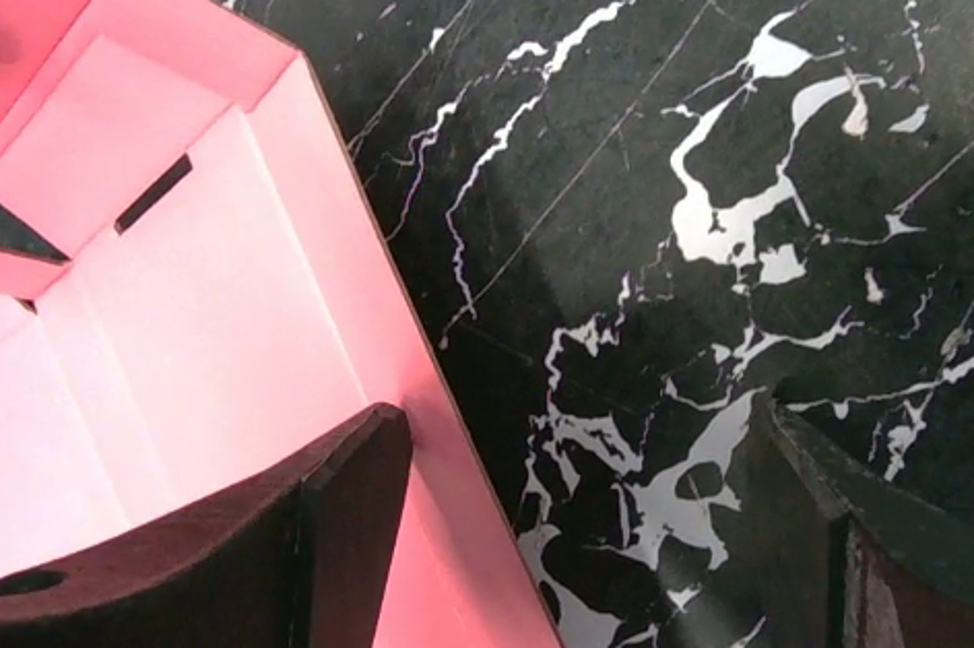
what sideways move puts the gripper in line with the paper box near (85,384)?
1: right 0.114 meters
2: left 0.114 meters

2

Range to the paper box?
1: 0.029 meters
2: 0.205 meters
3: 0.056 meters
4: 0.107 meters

2

